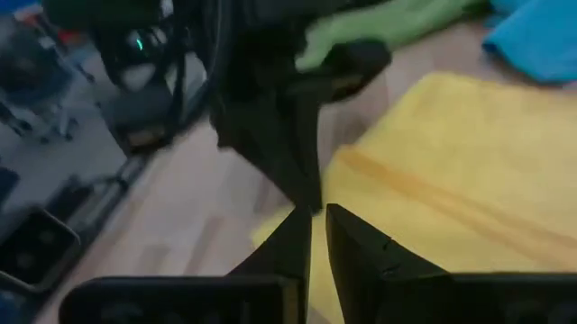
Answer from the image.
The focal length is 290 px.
The straight-line distance between the surface at <535, 269> and the surface at <4, 159> is 3531 mm.
The distance between the lens and the surface at <435, 145> is 200 mm.
The estimated depth of the surface at <370, 166> from the camera is 204 mm.
